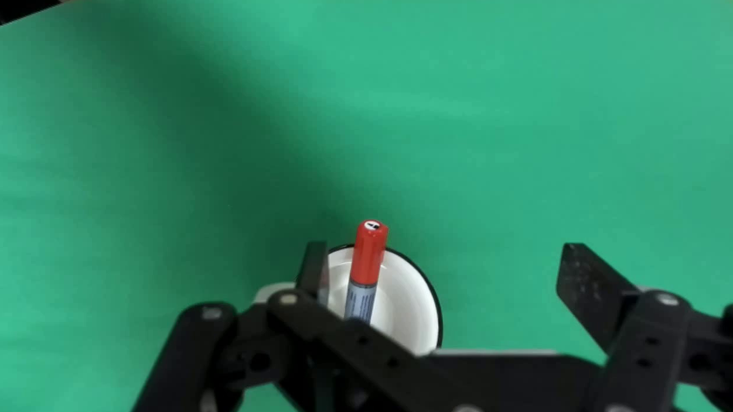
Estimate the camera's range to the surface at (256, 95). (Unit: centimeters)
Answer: Depth: 36.7cm.
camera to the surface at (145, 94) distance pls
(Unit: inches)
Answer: That's 13.8in.
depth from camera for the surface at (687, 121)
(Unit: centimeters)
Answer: Estimated at 43.8cm.
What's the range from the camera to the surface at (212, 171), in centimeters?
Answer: About 34.2cm.
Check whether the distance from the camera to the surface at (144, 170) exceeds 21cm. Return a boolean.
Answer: True
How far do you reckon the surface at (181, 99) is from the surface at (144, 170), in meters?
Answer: ~0.066m
